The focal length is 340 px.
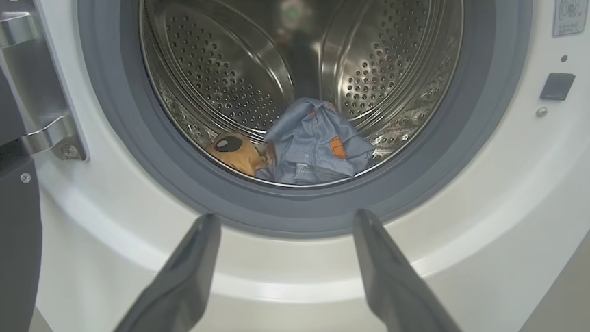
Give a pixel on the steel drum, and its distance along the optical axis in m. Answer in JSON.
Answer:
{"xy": [241, 59], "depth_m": 0.626}

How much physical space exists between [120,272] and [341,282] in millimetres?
234

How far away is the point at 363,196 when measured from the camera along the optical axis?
37.5 centimetres

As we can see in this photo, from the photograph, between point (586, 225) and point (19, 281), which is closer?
point (19, 281)

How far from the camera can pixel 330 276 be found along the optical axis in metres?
0.370

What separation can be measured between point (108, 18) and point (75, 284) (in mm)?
276

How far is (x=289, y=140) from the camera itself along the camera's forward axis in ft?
1.559

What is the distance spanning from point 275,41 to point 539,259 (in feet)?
1.644

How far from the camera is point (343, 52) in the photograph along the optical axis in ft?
2.012

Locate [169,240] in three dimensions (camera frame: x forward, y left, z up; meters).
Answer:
(0.346, 0.131, -0.077)

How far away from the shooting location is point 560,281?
0.360m

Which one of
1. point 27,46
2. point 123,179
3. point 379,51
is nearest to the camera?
point 27,46

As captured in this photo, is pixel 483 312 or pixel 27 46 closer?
pixel 27 46

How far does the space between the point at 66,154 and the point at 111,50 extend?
108 millimetres

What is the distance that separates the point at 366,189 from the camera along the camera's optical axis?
0.381 metres

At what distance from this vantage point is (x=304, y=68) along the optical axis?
62.2cm

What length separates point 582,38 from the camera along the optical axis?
0.249 m

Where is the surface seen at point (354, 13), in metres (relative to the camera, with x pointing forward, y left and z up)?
(0.581, -0.103, 0.269)
